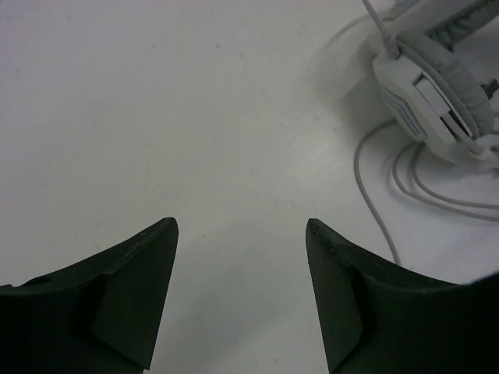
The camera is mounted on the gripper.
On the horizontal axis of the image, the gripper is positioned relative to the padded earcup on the left.
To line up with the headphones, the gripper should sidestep right.
